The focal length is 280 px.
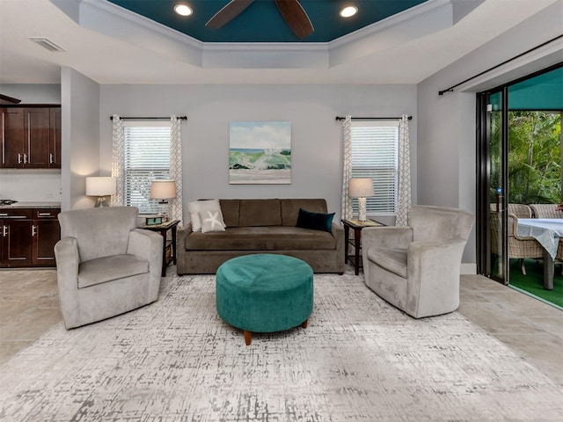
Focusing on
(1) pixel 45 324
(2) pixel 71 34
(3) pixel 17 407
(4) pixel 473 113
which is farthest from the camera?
(4) pixel 473 113

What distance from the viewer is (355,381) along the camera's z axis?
69.4 inches

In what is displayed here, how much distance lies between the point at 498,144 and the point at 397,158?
4.69 ft

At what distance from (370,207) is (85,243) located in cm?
402

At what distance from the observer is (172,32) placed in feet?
11.5

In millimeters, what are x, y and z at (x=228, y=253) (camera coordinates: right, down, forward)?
(-702, 563, 3707)

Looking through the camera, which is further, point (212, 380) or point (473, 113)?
point (473, 113)

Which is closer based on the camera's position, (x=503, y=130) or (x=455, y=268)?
(x=455, y=268)

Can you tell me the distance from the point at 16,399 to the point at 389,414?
82.5 inches

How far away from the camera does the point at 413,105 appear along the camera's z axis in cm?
466

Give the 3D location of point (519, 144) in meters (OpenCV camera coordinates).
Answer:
(3.37, -0.94, 3.97)

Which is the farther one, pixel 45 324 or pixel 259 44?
pixel 259 44

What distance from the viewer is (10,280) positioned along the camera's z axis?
360cm

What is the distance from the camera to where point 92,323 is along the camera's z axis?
2.49 meters

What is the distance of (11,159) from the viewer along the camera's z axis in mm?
4129

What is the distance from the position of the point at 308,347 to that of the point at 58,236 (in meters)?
3.93

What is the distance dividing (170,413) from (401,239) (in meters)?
2.79

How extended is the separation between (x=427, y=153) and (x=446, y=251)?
2.35 metres

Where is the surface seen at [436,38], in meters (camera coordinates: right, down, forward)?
(1.72, -1.91, 3.11)

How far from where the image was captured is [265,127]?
463 centimetres

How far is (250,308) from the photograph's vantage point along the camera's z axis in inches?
83.8

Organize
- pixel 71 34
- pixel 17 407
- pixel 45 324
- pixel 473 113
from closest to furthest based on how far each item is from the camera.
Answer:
pixel 17 407, pixel 45 324, pixel 71 34, pixel 473 113

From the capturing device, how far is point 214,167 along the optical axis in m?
4.68
